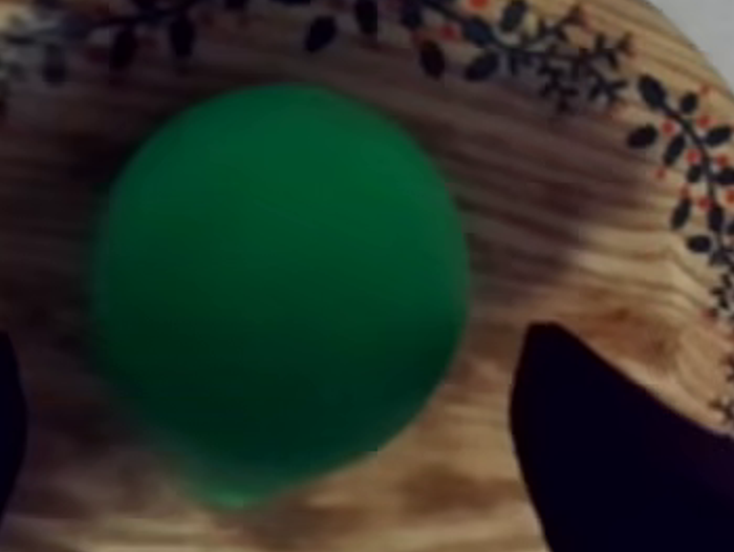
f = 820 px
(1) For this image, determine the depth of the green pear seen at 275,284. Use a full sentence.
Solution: The camera is separated from the green pear seen at 275,284 by 11.2 centimeters.
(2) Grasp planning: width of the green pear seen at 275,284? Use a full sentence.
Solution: The real width of the green pear seen at 275,284 is roughly 6.3 centimeters.
